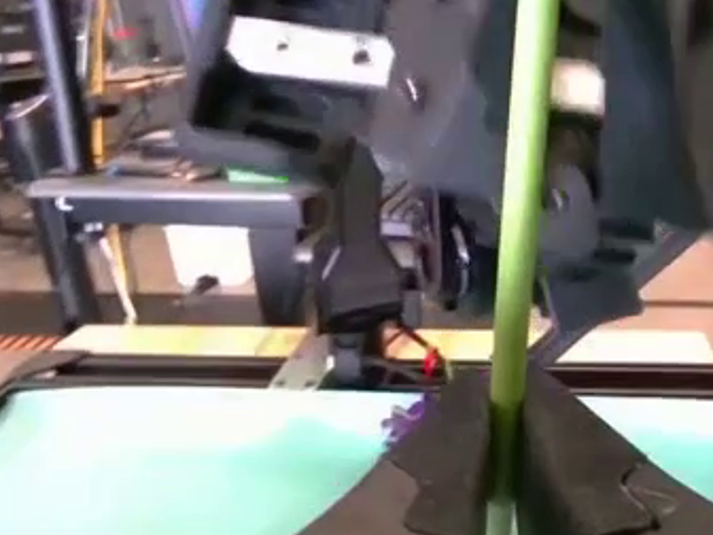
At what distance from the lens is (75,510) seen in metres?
0.564

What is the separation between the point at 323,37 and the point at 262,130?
0.027 metres

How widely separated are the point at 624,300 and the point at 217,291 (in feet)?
10.217

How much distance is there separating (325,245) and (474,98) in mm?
460

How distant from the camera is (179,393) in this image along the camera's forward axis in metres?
0.679

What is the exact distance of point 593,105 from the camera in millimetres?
142

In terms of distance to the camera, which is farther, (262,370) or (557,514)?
(262,370)

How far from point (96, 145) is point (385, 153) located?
3.559ft

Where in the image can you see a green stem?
(514, 145)

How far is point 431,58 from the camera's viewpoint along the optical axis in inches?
5.63

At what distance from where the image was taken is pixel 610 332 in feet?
2.406

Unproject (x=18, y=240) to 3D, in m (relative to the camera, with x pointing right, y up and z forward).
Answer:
(-1.964, 0.153, 4.241)

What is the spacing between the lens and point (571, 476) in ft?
0.223

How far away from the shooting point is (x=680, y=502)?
61mm

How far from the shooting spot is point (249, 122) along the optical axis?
175mm

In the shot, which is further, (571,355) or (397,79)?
(571,355)

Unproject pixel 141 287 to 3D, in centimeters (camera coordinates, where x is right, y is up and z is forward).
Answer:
(-102.2, -9.8, 342.3)

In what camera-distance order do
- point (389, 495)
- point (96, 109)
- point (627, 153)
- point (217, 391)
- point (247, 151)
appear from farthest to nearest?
1. point (96, 109)
2. point (217, 391)
3. point (247, 151)
4. point (627, 153)
5. point (389, 495)
